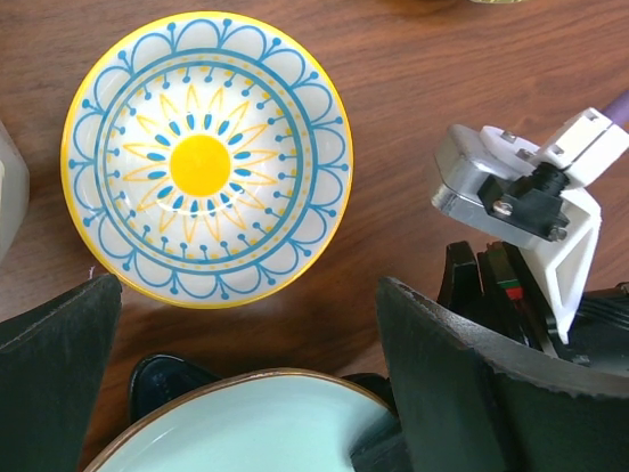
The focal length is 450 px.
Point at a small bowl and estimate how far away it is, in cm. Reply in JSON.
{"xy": [207, 152], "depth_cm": 22.4}
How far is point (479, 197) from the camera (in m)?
0.15
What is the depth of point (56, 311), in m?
0.10
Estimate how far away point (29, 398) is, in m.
0.09
